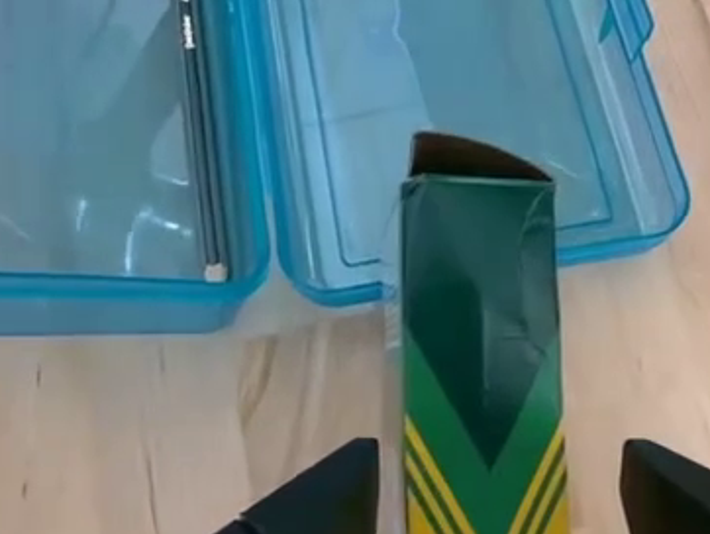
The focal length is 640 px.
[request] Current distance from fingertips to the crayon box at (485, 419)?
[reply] About 0.018 meters.
